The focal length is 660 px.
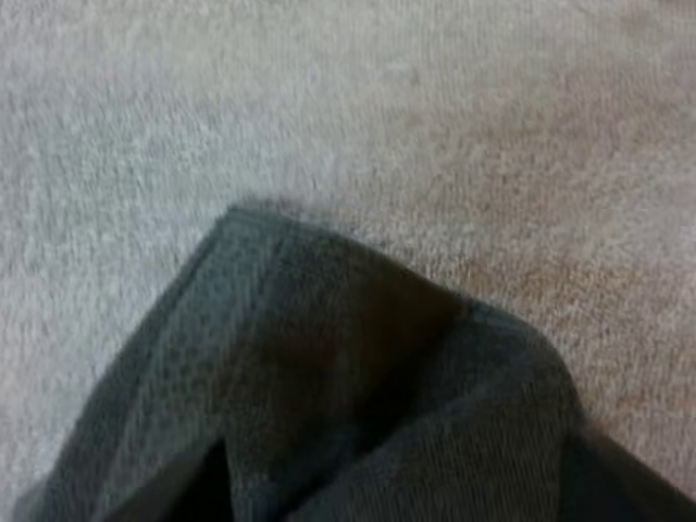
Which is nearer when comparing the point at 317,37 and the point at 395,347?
the point at 395,347

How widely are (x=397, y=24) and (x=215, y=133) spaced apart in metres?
0.079

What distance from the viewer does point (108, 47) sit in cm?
25.4

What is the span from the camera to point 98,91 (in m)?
0.252

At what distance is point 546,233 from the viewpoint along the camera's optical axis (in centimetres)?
24.1

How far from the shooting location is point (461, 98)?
246 millimetres

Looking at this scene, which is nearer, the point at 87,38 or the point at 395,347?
the point at 395,347

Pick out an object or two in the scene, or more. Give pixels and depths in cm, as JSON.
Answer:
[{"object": "towel", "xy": [359, 359], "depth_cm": 16.0}]

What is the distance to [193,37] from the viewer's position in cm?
25.2

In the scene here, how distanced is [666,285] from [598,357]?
35mm

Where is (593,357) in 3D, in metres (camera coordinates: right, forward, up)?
(0.084, 0.237, -0.031)

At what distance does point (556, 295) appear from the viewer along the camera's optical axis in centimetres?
23.9

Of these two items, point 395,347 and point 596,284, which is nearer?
point 395,347

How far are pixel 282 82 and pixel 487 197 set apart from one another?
8.8cm

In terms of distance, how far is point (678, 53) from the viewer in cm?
24.4

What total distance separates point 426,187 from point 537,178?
0.040 m

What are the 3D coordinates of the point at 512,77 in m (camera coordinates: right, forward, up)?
(0.058, 0.246, 0.072)

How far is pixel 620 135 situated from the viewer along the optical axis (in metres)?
0.243
